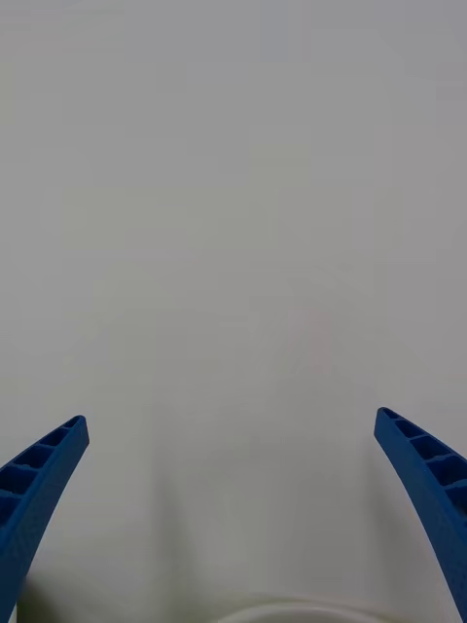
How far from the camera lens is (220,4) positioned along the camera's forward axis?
1.090 ft

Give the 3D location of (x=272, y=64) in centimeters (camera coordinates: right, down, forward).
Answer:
(3.3, -20.2, 30.8)

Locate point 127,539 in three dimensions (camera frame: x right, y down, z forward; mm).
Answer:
(-64, 140, 232)

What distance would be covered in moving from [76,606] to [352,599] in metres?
0.18

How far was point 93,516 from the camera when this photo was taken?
0.24 meters

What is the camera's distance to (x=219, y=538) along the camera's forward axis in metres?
0.22

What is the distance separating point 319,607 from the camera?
21.2 cm

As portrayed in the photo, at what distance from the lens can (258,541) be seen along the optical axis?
220 millimetres

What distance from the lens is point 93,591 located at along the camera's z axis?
0.25 m

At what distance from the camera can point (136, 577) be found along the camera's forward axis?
0.23m

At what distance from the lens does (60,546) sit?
24.1 centimetres

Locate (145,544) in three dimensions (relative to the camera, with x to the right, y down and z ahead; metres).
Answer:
(-0.053, 0.142, 0.230)

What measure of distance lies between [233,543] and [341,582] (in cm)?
6.3

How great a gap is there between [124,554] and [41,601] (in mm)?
81

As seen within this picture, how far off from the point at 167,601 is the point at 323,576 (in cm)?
9.9

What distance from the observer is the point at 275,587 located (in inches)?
8.53
